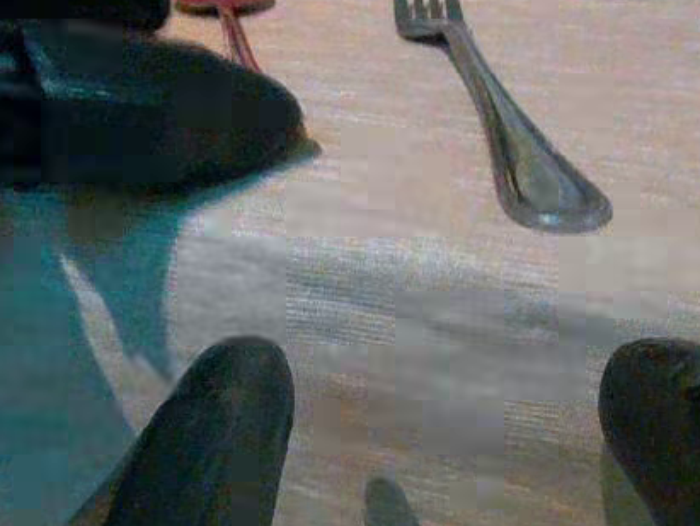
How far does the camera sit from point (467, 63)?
0.213 metres

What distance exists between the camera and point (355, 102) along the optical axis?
19.5 cm

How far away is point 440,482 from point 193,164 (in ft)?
0.270

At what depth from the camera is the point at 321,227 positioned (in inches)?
5.28

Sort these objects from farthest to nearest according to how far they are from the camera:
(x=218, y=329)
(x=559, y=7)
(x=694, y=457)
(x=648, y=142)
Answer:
(x=559, y=7) → (x=648, y=142) → (x=218, y=329) → (x=694, y=457)

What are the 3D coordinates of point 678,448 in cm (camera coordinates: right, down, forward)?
(3.9, 2.2, 7.7)

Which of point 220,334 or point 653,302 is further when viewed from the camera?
point 220,334

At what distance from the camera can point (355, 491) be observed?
15.5cm

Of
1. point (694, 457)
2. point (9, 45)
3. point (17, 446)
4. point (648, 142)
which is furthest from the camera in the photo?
point (17, 446)

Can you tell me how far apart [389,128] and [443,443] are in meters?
0.083

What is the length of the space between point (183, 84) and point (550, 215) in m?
0.073

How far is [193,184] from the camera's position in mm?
144

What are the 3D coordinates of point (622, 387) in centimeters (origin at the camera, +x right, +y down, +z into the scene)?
(4.0, 1.8, 9.9)

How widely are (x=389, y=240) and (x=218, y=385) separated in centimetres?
5.6

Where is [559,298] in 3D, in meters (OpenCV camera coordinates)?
(0.035, 0.006, 0.113)

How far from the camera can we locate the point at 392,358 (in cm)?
13.2

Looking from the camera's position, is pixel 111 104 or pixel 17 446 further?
pixel 17 446

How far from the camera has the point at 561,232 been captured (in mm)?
128

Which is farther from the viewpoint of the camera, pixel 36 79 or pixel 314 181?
pixel 314 181

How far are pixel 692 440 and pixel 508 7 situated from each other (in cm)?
24.3

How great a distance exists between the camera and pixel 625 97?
0.639 ft

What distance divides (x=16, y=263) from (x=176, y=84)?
5.7 centimetres

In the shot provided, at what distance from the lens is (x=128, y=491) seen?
0.064m
